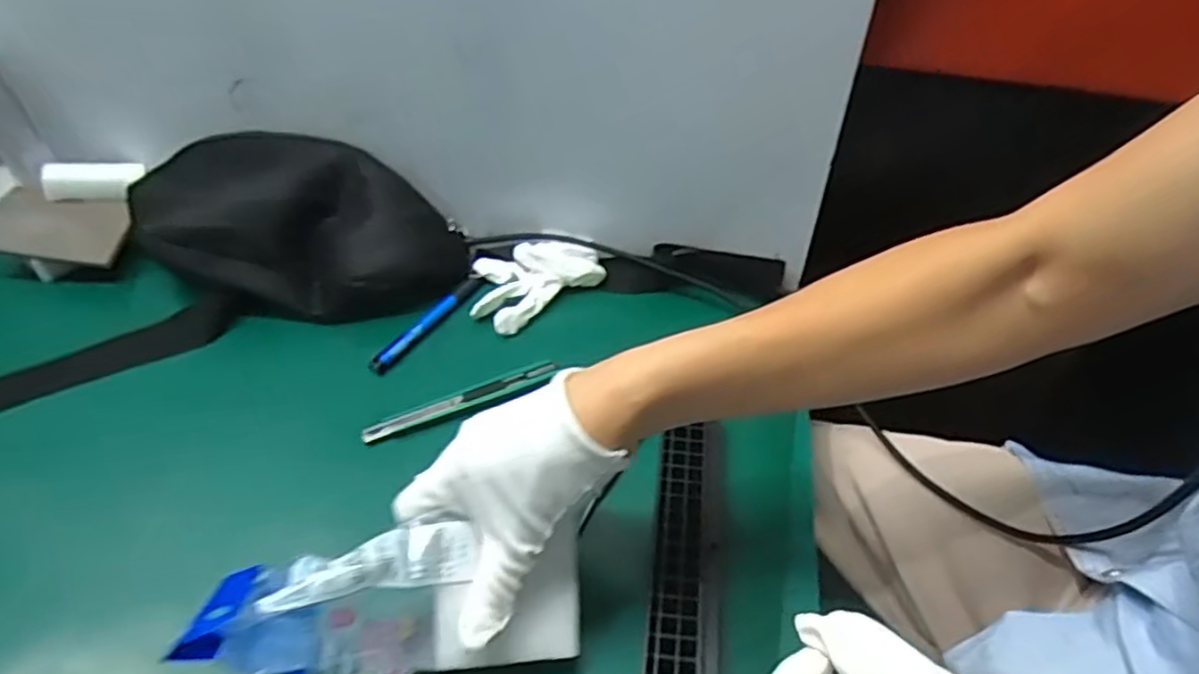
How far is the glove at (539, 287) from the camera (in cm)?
57.7
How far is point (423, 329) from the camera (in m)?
0.544
